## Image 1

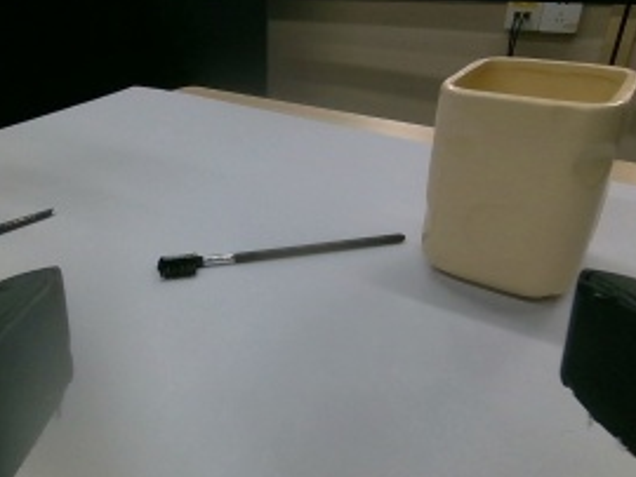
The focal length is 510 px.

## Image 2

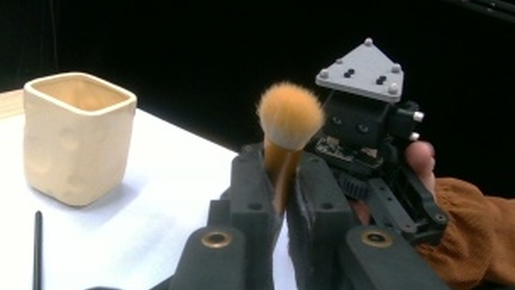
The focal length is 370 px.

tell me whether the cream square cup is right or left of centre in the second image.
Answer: left
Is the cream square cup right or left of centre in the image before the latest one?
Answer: right
